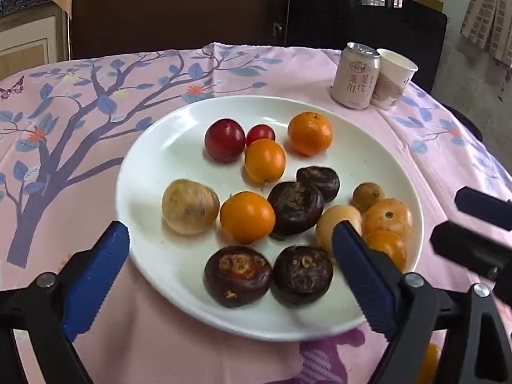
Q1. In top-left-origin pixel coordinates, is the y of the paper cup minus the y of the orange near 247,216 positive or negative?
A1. negative

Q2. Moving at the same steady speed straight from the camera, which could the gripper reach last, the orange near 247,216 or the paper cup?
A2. the paper cup

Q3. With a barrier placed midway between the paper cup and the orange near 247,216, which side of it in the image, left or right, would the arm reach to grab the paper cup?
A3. right

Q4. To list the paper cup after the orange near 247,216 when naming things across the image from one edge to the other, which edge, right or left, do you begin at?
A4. left

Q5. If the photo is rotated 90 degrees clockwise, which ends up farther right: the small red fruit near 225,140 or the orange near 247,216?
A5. the small red fruit

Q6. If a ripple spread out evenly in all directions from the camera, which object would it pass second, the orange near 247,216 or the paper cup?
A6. the paper cup

